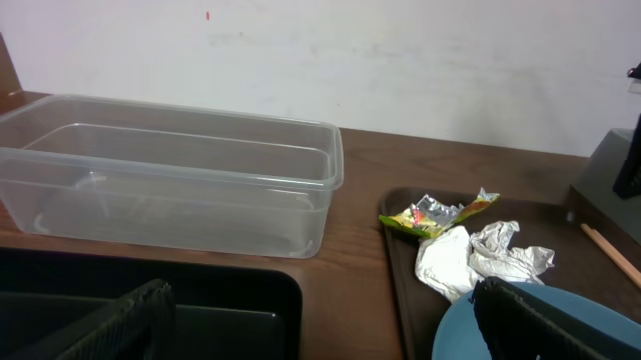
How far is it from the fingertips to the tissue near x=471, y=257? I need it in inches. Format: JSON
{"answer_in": 10.7}
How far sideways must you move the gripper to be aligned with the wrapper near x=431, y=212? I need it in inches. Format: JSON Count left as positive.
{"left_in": -5.1}
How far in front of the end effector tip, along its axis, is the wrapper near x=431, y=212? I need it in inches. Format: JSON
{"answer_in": 10.2}
